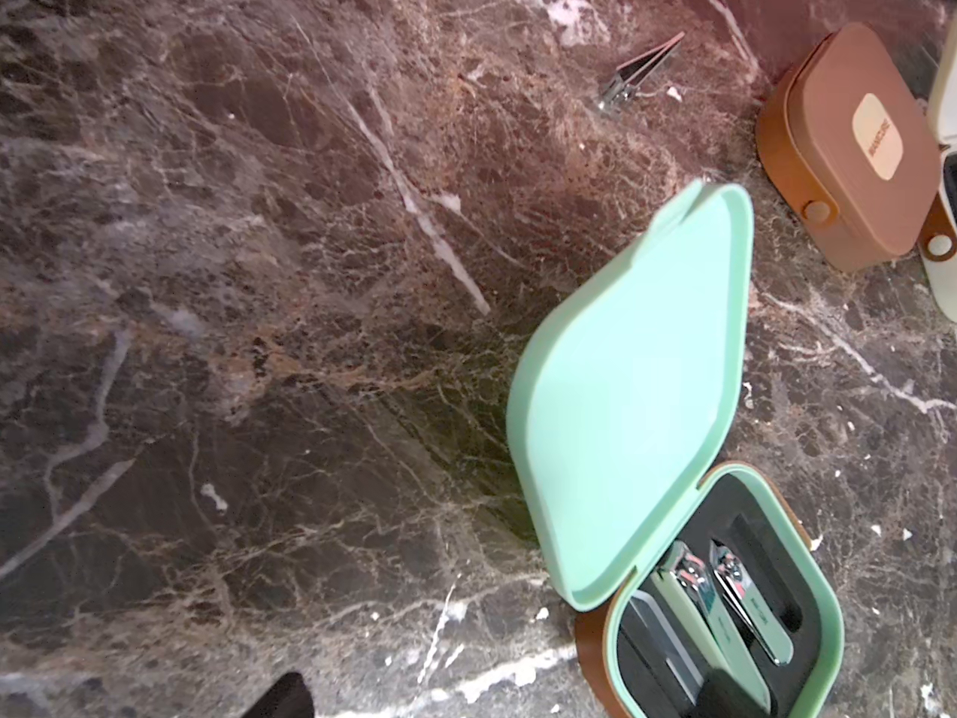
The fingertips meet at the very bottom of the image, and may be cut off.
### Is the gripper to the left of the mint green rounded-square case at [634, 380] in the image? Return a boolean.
true

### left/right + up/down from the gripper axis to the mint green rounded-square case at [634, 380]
39 millimetres to the right / 29 millimetres up

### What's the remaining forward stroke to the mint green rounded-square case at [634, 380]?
about 73 millimetres

